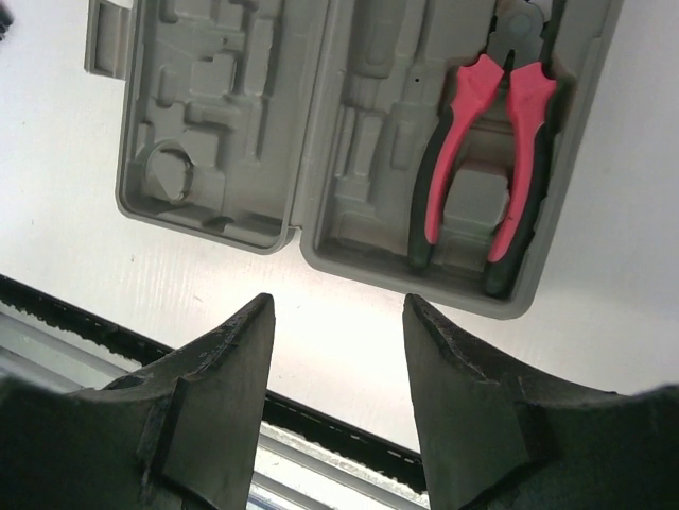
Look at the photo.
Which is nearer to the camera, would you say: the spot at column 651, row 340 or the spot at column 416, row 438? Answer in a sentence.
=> It looks like the spot at column 651, row 340 is nearer.
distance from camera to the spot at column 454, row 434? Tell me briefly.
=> Depth: 8.3 cm.
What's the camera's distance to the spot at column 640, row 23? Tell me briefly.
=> Roughly 18.7 cm.
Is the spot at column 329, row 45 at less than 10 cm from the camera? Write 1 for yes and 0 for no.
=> 0
